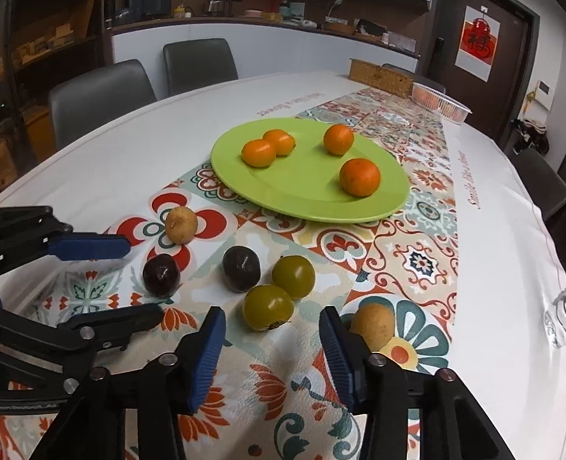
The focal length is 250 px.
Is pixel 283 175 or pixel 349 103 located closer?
pixel 283 175

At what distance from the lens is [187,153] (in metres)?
0.28

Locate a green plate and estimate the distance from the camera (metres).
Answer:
(309, 201), 0.214 metres

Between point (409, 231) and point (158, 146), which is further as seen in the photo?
point (158, 146)

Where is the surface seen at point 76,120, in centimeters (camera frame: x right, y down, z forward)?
(-64.3, -36.4, 52.9)

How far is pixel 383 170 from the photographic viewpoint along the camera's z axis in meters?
0.27

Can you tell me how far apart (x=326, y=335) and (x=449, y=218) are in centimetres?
23.9

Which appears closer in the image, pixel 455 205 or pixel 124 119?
pixel 455 205

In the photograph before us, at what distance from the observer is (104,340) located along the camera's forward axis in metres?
0.08

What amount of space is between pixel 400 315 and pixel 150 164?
300 millimetres

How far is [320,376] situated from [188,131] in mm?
350

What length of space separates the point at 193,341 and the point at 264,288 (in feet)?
0.19

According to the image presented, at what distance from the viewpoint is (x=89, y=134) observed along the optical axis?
328 mm

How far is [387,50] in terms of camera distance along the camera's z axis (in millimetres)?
1369

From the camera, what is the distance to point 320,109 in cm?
46.4

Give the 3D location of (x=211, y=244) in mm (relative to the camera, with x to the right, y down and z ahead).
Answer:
(-54, 11, 185)

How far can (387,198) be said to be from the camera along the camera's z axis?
224 millimetres

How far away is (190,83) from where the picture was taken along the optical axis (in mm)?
882
